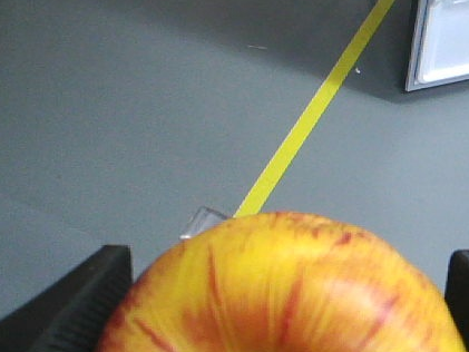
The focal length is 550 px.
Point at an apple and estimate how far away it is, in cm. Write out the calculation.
Pixel: (280, 323)
Endpoints: (107, 323), (452, 323)
Size in the image = 452 - 107 = 345 px
Physical size ~ 6.0 cm
Distance = focal length * physical size / size in the image = 550 * 6.0 / 345 = 9.6 cm
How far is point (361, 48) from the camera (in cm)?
179.3
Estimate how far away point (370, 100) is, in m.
1.649
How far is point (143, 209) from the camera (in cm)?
147.0
